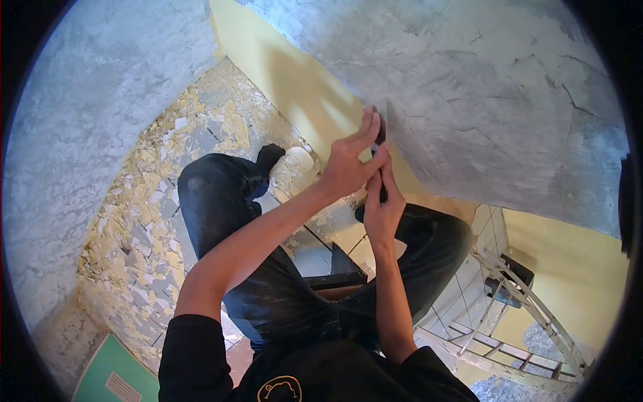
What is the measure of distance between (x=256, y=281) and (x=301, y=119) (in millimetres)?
518

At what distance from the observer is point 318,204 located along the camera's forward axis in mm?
306

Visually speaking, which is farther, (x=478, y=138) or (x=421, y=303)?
(x=421, y=303)

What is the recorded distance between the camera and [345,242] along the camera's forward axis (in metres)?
0.95

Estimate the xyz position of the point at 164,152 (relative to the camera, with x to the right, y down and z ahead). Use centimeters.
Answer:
(-66.6, -22.7, 68.4)

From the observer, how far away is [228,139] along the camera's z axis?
0.76m

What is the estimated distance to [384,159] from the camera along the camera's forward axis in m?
0.29

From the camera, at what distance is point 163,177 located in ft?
2.31

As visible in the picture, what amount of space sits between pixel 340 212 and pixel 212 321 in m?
0.74

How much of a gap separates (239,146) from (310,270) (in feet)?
2.04

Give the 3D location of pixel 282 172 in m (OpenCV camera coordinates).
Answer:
(-0.148, -0.134, 0.833)

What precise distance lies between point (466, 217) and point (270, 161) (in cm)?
120.3

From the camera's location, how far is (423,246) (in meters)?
0.47

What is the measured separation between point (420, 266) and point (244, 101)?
2.834 ft

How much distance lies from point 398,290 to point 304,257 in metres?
0.61

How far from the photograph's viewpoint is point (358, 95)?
0.31 m

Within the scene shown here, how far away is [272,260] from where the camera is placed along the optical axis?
0.39m

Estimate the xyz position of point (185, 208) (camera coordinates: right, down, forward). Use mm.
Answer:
(-211, 5, 278)

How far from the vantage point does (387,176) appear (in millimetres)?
303
